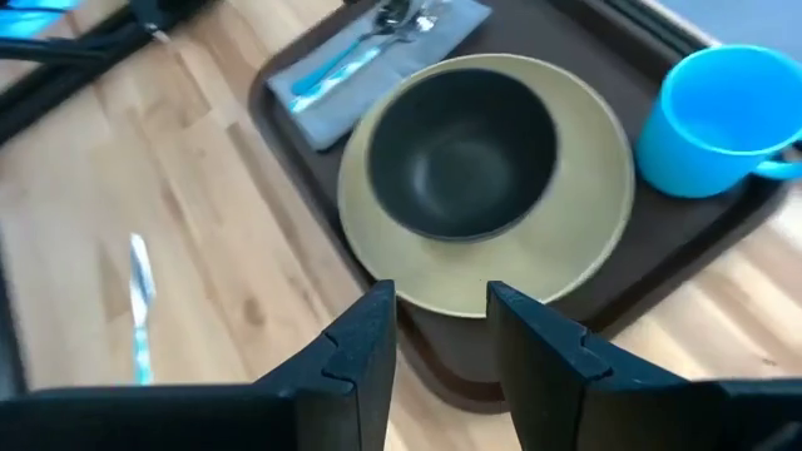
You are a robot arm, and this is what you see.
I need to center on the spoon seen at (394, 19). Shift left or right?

Left.

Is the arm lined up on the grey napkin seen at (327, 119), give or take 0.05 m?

No.

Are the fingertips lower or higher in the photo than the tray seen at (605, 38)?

Lower.

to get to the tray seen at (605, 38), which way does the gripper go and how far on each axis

0.184 m right, 0.091 m up, 0.348 m forward.

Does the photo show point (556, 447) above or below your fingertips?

Below.

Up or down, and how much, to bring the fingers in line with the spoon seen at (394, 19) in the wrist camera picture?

0.116 m up.

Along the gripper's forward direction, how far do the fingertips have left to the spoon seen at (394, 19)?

0.419 m.

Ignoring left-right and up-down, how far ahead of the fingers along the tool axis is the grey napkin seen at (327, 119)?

0.358 m.

